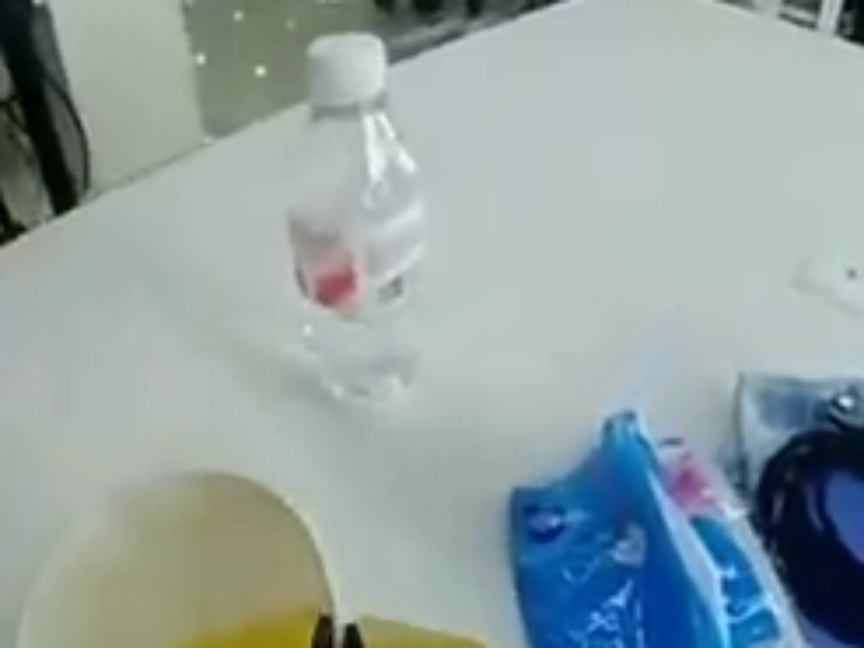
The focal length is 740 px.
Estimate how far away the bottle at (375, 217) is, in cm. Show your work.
Real size ≈ 5.5 cm
Edge pixels: (292, 217), (425, 217)
Size in pixels = 425 − 292 = 133 px
Depth = focal length × real size / size in pixels = 740 × 5.5 / 133 = 30.6 cm
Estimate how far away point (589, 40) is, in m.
0.753
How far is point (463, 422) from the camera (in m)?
0.351
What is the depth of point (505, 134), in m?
0.580
